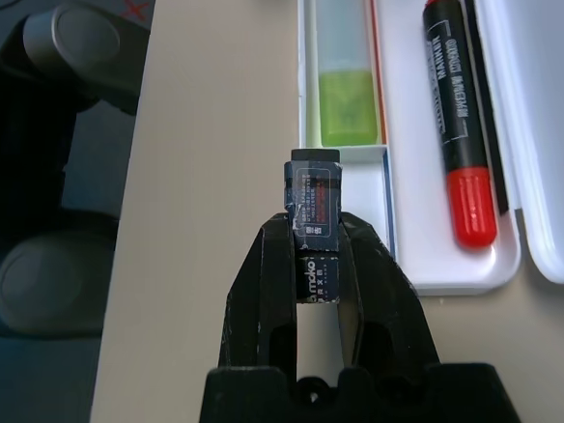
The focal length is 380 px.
Operator: What's the camera depth reading for the spot at (420,336)?
Options: 0.041 m | 0.077 m
Robot: 0.077 m
Operator: distance from camera to the spot at (24,420)?
Options: 1.216 m | 0.848 m
Robot: 0.848 m
Operator: Which is farther from the spot the photo was taken from, the spot at (251,199) or the spot at (76,225)?
Options: the spot at (76,225) | the spot at (251,199)
Robot: the spot at (76,225)
Operator: Need the closer of the spot at (79,330) and the spot at (269,331) to the camera.
Options: the spot at (269,331) | the spot at (79,330)
Robot: the spot at (269,331)
Operator: Can you estimate how far the spot at (340,184) is from the spot at (79,330)?
Options: 0.301 m | 0.115 m | 0.071 m | 0.186 m
Robot: 0.301 m
Operator: The spot at (24,420) and the spot at (76,225): distance?
Options: 0.504 m | 0.779 m
Robot: 0.779 m
Operator: What depth does the camera see the spot at (340,184) at?
Options: 0.067 m | 0.023 m | 0.113 m | 0.039 m
Robot: 0.113 m
